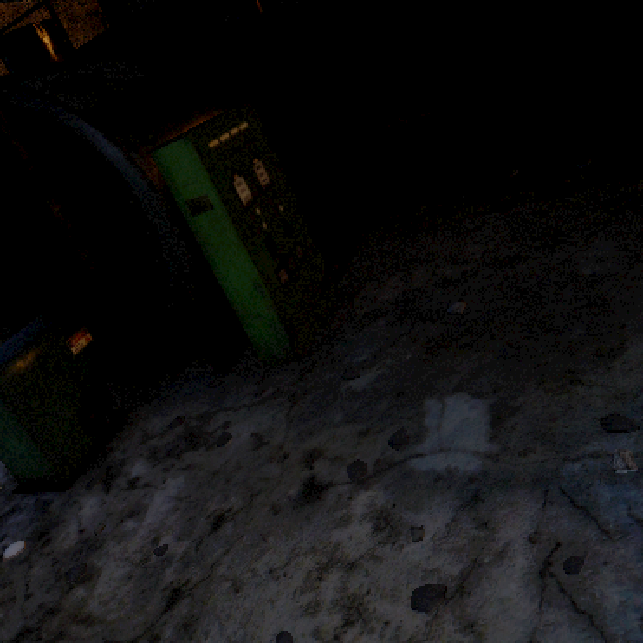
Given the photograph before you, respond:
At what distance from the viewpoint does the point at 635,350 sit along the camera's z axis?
3907 millimetres

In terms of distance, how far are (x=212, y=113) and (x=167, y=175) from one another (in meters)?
1.62

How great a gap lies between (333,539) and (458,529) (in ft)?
2.57

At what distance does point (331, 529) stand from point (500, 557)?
1.07m

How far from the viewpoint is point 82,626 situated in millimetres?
3881

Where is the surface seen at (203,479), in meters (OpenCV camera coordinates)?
(-0.97, 1.26, 4.69)

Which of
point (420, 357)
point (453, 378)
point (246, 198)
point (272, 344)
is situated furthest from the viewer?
point (272, 344)

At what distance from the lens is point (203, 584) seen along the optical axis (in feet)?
12.3

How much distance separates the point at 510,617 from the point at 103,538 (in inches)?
125

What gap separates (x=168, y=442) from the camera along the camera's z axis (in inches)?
213

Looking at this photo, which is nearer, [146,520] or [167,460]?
[146,520]

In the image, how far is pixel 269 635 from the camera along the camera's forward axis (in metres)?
3.25

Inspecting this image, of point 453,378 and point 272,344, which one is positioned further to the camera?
point 272,344

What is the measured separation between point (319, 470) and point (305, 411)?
0.78 meters

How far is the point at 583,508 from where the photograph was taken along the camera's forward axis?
3105 millimetres

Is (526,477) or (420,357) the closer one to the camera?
(526,477)

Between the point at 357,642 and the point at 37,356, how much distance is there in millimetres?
3966

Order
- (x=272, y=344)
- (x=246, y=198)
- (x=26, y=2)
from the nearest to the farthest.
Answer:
1. (x=246, y=198)
2. (x=272, y=344)
3. (x=26, y=2)

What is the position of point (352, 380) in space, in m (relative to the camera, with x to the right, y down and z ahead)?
(0.27, 0.49, 5.02)

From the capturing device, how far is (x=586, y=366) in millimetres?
3974

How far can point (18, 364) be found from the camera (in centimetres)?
518

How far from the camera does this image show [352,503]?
381 cm

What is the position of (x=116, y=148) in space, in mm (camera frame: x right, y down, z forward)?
(-1898, -1622, 4937)
